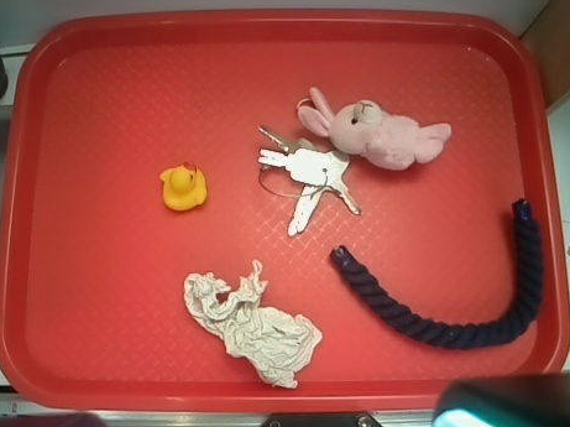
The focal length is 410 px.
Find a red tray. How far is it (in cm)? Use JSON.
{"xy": [68, 344], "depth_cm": 28.2}
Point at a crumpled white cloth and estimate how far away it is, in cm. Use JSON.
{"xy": [254, 326], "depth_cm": 27.1}
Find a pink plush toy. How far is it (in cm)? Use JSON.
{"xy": [382, 133], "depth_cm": 27.4}
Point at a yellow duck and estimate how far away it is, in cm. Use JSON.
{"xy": [183, 187], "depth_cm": 28.2}
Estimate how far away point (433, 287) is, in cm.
29.4
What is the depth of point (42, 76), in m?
0.301
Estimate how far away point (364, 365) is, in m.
0.285
